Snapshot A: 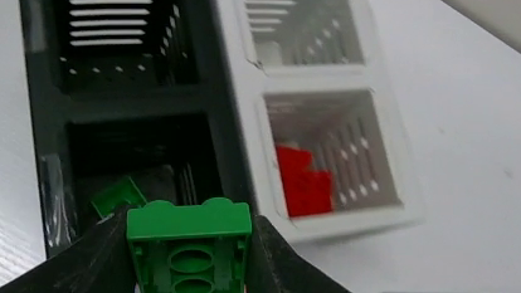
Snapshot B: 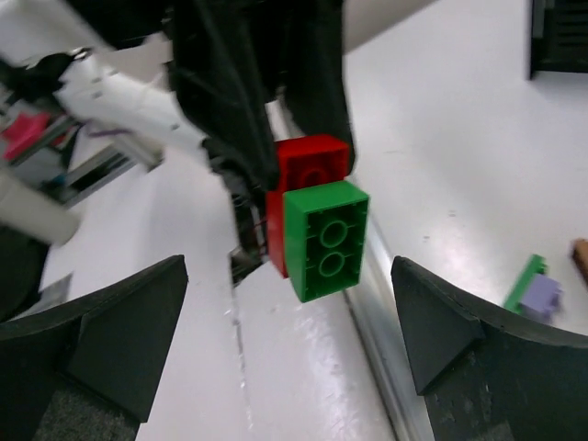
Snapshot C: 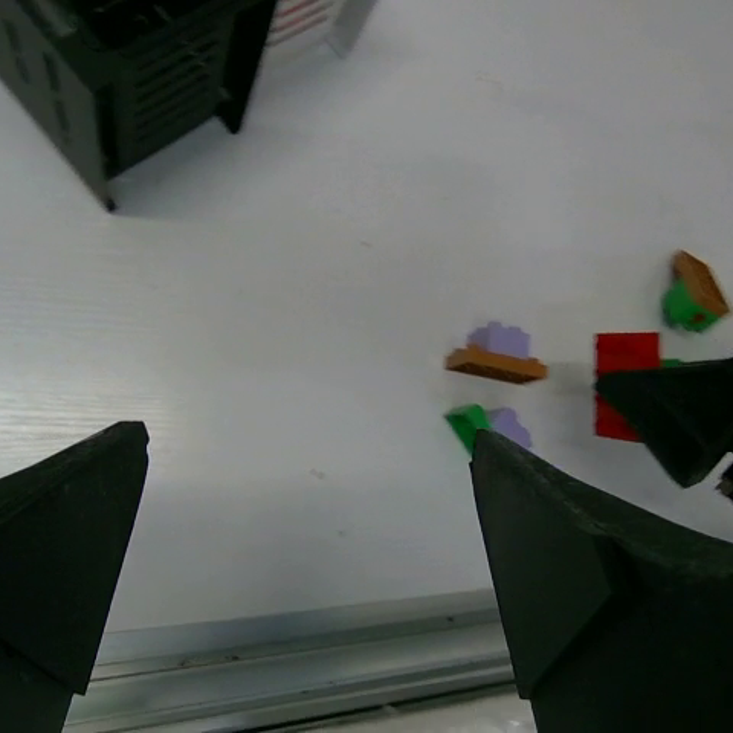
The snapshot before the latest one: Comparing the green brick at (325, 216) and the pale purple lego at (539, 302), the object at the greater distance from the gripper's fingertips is the pale purple lego.
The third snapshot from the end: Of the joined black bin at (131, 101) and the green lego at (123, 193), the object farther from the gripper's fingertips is the green lego.
